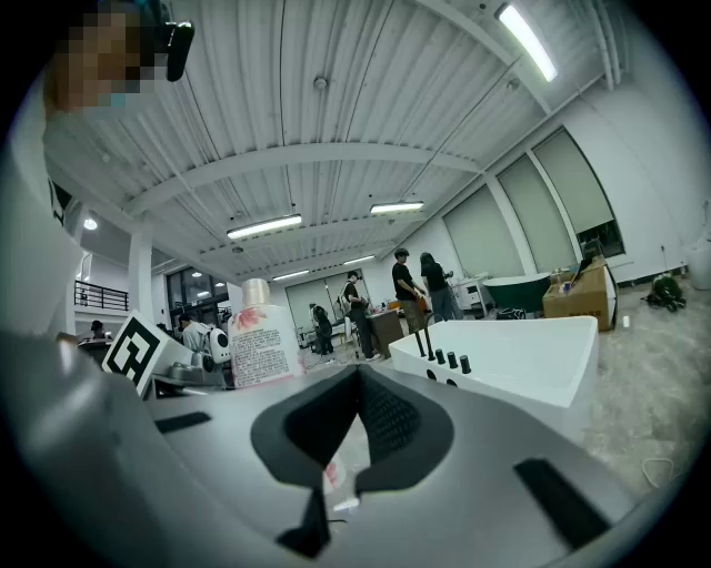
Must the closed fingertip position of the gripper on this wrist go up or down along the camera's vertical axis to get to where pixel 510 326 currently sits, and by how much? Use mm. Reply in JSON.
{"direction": "down", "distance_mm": 292}

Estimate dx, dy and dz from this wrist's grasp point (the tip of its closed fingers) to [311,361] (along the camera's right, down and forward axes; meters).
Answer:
(-1.154, 1.897, 3.739)

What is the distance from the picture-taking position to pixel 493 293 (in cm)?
265.6

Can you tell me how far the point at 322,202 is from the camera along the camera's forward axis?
2.87 metres

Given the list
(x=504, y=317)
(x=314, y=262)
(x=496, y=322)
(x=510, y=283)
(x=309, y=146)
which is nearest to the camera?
(x=496, y=322)

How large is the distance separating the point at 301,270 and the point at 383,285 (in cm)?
293.8

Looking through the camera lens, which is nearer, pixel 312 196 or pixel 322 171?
pixel 322 171

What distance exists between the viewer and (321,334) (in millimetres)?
4304

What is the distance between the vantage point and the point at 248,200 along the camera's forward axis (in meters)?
2.12

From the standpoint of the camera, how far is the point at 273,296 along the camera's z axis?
5.55m

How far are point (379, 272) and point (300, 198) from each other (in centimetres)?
416.9

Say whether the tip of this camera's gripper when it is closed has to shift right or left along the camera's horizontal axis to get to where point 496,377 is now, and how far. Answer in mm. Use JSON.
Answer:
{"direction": "right", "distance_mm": 614}

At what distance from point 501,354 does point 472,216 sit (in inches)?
153.26

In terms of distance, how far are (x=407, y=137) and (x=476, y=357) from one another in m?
2.67

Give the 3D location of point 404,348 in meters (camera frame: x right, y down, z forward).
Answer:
(0.410, 0.589, 1.397)

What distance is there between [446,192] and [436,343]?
12.801ft

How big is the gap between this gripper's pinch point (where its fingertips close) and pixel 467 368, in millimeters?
887

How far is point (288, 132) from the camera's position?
1.37 metres

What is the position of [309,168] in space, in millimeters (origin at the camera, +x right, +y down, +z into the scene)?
(-672, -1572, 1985)

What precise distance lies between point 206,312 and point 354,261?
6.86m

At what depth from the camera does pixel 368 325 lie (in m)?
3.11

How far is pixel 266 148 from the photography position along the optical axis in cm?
145.2

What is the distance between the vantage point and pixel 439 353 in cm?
90.2

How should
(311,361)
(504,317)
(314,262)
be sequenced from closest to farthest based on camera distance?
1. (504,317)
2. (311,361)
3. (314,262)

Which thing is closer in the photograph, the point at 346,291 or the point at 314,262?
the point at 346,291

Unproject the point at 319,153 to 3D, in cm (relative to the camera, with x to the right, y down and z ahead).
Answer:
(-46.5, -153.5, 167.5)

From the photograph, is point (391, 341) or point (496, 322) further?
point (391, 341)
